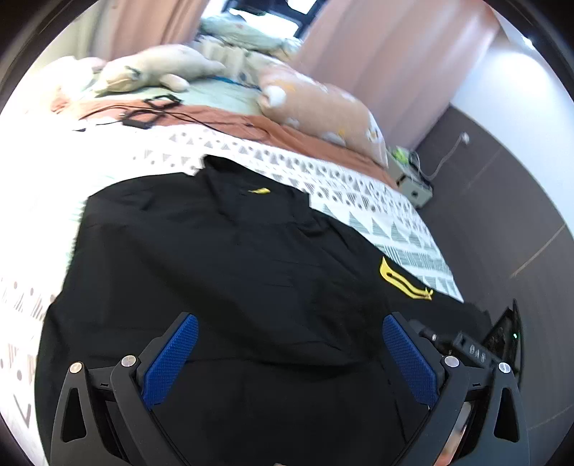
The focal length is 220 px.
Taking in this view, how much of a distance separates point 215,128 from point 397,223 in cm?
62.1

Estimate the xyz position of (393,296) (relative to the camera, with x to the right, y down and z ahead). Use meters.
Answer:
(0.225, 0.131, 0.417)

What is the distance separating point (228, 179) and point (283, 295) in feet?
0.802

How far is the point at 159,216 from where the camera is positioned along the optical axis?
11.61 inches

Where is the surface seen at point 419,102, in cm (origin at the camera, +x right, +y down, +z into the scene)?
(102.5, -104.5, 128.3)

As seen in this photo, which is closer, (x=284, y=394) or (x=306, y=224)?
(x=284, y=394)

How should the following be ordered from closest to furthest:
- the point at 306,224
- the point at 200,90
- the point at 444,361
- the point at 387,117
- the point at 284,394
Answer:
the point at 444,361 → the point at 284,394 → the point at 306,224 → the point at 200,90 → the point at 387,117

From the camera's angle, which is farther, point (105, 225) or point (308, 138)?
point (308, 138)

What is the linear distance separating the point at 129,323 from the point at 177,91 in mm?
899

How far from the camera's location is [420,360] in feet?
0.203

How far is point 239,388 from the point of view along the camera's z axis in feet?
0.638

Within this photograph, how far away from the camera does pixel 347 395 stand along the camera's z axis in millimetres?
229

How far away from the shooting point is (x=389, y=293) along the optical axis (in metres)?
0.418

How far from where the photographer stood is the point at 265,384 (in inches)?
8.18

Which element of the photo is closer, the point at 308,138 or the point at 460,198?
the point at 308,138

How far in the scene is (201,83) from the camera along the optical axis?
0.851 metres

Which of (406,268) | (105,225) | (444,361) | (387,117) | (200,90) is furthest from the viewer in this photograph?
(387,117)

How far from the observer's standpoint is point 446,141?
4.587 feet

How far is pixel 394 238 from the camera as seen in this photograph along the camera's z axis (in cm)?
58.4

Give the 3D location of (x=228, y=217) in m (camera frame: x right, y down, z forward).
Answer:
(-0.096, -0.026, 0.357)

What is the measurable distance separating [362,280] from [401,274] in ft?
0.509

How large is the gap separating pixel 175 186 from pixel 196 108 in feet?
1.527

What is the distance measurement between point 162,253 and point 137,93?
0.786 m
